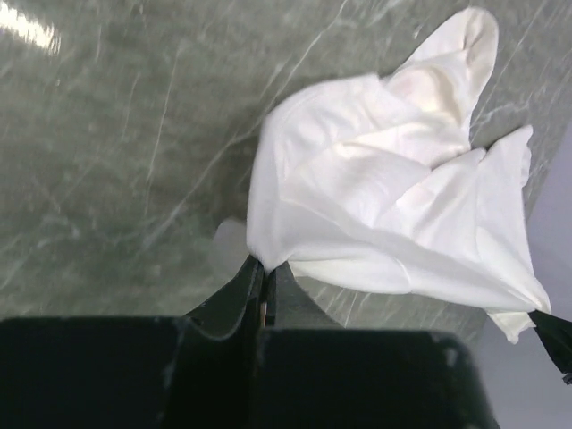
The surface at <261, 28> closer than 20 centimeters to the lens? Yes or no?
No.

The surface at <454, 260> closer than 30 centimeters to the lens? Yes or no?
No.

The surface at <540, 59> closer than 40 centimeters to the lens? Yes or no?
No.

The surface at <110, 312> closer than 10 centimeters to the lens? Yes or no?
No.

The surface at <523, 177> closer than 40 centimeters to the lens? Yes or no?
No.

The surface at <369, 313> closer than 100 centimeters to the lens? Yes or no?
Yes.

